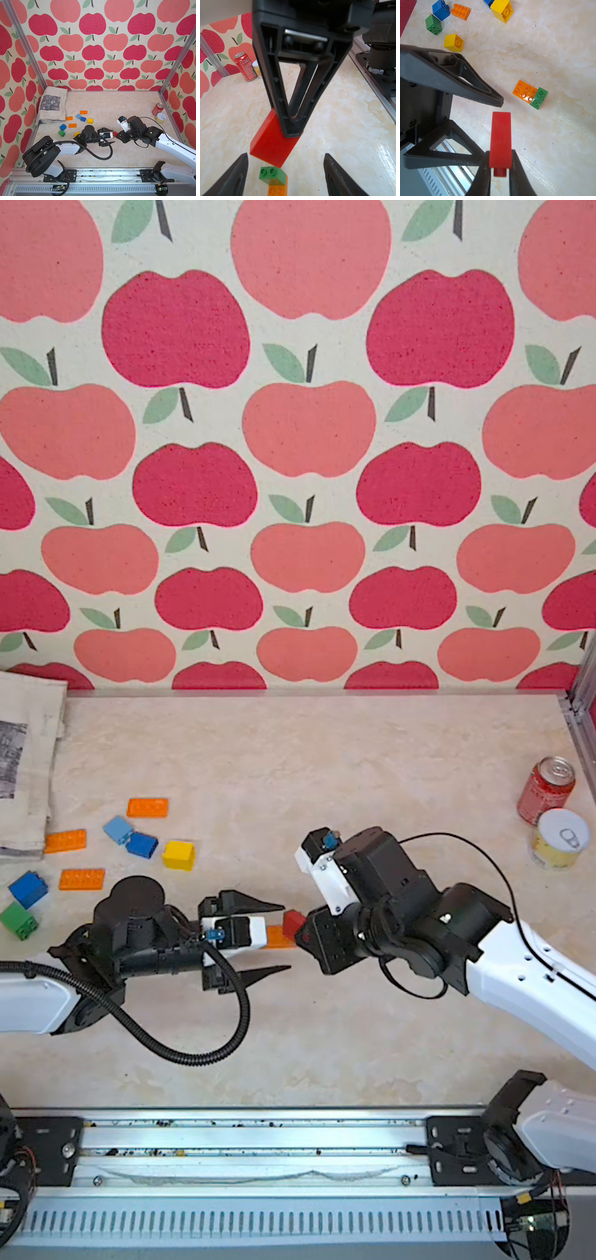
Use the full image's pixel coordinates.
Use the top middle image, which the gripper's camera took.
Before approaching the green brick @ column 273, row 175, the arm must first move 2 cm to the left and 8 cm down.
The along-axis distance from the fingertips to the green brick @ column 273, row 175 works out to 3 cm.
